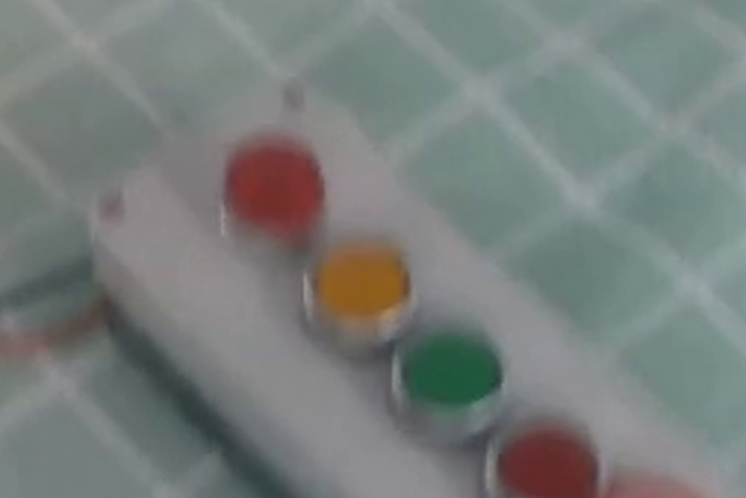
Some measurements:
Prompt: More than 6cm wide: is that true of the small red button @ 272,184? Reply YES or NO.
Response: NO

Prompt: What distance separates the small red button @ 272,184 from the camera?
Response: 0.477m

